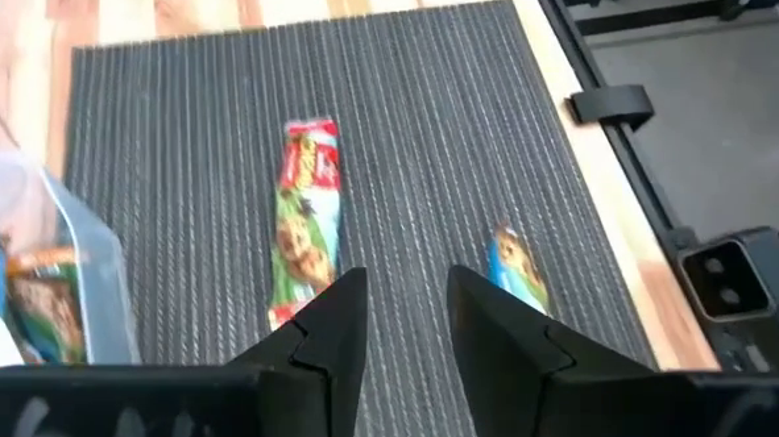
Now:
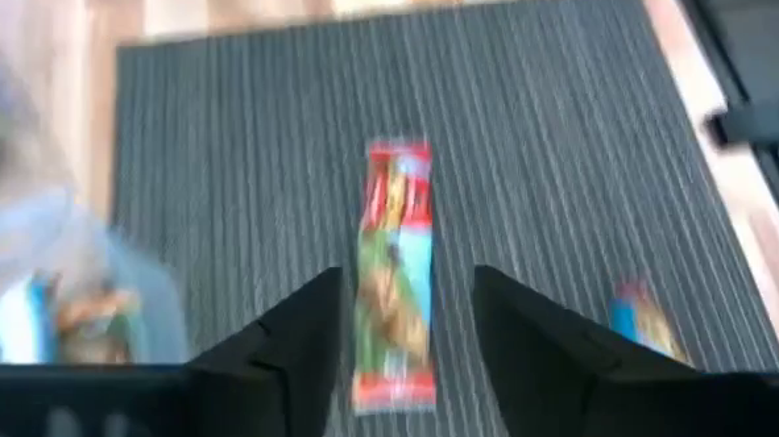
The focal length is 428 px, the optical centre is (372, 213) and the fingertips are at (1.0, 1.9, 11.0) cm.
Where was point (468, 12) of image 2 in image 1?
[375, 18]
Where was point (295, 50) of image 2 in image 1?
[230, 52]
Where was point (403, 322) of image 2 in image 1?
[312, 260]
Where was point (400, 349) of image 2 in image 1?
[308, 280]
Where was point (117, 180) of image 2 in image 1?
[71, 157]
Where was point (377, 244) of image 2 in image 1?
[293, 199]
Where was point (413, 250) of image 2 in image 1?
[324, 205]
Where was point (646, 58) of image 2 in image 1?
[519, 55]
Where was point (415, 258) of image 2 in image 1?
[326, 212]
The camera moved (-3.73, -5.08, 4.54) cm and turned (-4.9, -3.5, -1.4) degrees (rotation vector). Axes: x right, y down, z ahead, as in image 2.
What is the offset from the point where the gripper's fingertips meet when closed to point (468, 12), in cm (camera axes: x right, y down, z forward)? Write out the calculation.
Match in image 1: (375, 18)
Lens distortion: small
Corrected for the turn = (375, 18) rotated by (4.9, 3.5, 1.4) degrees = (407, -28)
Shift in x = 407 - 468 = -61 px
Pixels from centre = 407 - 372 = 35 px
Depth = (focal length * move right - pixels from centre * move ahead) / shift = (428 * (-3.73) - 35 * 4.54) / (-61) = (-1596.44 - 158.9) / (-61) = -1755.34 / (-61) = 28.8 cm
Right of the camera: about 6.6 cm
Down from the camera: about -13.7 cm
From the fingertips = (right, down, depth) - fingertips = (6.6, -13.7, 28.8) - (1.0, 1.9, 11.0) = (5.6, -15.6, 17.8) cm
Between the fingers? no
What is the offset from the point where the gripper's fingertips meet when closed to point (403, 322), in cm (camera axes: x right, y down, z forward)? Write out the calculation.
Match in image 1: (312, 260)
Lens distortion: small
Corrected for the turn = (312, 260) rotated by (4.9, 3.5, 1.4) degrees = (338, 222)
Shift in y = 222 - 322 = -100 px
Pixels from centre = 222 - 213 = 9 px
Depth = (focal length * move down - pixels from centre * move ahead) / shift = (428 * (-5.08) - 9 * 4.54) / (-100) = (-2174.24 - 40.86) / (-100) = -2215.1 / (-100) = 22.2 cm
Right of the camera = (x - centre x) * depth / focal length = (403 - 372) * 22.2 / 428 = 1.6 cm
Down from the camera = (y - centre y) * depth / focal length = (322 - 213) * 22.2 / 428 = 5.7 cm
From the fingertips = (right, down, depth) - fingertips = (1.6, 5.7, 22.2) - (1.0, 1.9, 11.0) = (0.6, 3.8, 11.2) cm
Between the fingers? no
